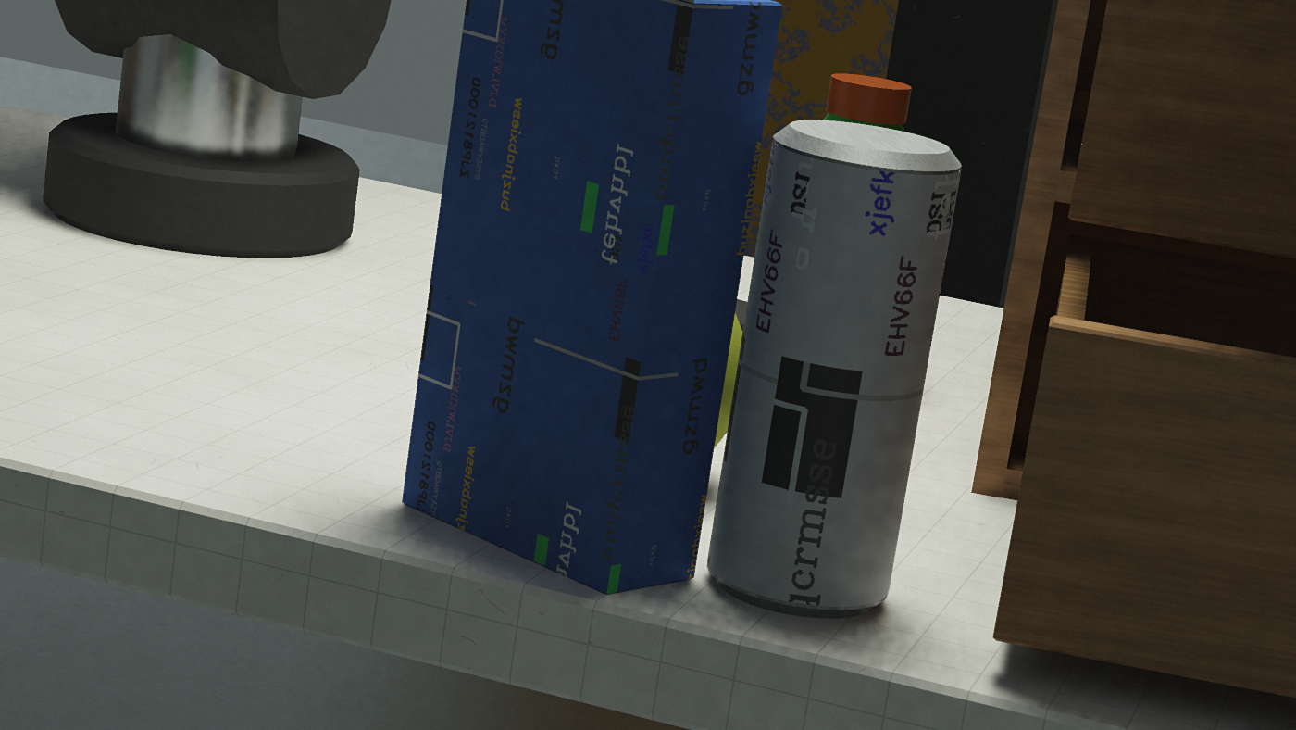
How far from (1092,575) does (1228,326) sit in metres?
0.24

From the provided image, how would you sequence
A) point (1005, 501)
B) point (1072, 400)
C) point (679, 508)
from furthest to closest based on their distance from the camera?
point (1005, 501) → point (679, 508) → point (1072, 400)

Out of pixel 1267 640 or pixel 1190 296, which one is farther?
pixel 1190 296

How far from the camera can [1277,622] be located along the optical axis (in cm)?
75.8

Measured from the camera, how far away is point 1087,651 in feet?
2.52

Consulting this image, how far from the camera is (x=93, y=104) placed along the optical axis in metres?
5.70

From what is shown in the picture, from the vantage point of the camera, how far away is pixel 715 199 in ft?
2.58

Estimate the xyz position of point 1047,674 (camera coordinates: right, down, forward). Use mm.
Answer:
(110, 85, 787)

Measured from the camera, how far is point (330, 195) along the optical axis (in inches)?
46.15

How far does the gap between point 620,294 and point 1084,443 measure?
5.22 inches

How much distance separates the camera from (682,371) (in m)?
0.80

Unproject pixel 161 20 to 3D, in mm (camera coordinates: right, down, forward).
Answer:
(-195, -138, 1149)

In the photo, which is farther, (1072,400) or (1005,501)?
(1005,501)

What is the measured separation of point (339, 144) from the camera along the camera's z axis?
18.543 ft

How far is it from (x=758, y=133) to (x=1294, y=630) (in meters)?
0.20

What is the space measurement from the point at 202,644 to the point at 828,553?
207.7cm

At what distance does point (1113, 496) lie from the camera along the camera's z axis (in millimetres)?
759
